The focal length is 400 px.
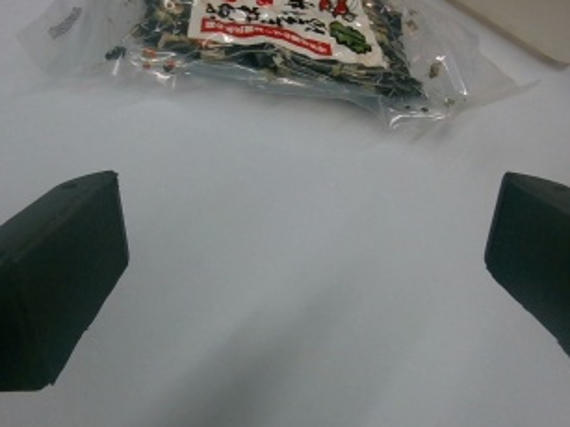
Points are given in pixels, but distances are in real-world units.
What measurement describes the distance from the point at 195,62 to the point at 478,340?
0.617 ft

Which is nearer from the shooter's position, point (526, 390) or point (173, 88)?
point (526, 390)

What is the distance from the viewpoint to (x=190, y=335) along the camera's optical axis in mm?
140

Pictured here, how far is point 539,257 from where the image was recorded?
78mm

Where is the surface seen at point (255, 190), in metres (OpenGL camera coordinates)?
(-0.014, 0.011, -0.186)

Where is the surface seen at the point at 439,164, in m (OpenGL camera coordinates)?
(0.088, 0.028, -0.230)

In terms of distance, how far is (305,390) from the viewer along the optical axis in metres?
0.139

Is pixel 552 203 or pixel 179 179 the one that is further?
pixel 179 179

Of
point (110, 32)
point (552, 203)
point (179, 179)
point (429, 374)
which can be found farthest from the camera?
point (110, 32)

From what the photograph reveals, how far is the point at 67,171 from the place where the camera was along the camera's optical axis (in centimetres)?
16.7

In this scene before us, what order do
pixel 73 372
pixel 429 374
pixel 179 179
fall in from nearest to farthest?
pixel 73 372, pixel 429 374, pixel 179 179

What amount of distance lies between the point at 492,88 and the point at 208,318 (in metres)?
0.226

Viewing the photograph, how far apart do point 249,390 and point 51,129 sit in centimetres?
14.1

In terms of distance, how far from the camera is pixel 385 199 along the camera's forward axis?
0.203 metres

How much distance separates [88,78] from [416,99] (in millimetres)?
180

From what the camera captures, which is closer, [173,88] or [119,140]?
[119,140]

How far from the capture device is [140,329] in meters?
0.137

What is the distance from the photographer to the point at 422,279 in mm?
180

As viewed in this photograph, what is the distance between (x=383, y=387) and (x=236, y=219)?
0.087m

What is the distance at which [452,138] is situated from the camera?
24.8 cm

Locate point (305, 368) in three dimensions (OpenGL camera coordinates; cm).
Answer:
(0.7, -5.5, -14.3)

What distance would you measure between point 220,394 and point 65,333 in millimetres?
76

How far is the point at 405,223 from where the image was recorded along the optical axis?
7.76 inches
